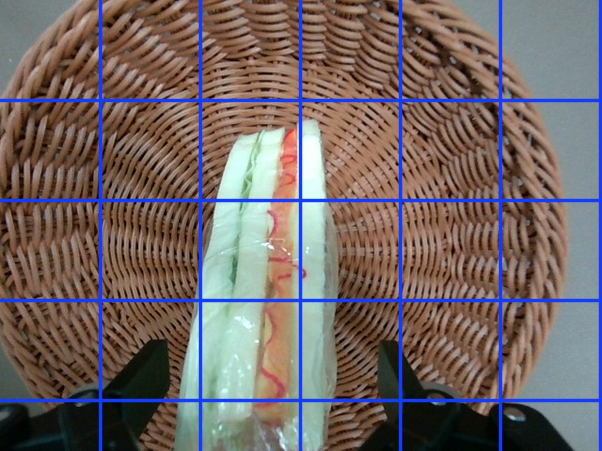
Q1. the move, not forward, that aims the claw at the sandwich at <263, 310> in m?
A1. left by 0.003 meters / up by 0.029 meters

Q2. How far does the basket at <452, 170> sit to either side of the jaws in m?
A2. right by 0.096 meters

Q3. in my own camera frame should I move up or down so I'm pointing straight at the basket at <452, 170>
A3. up

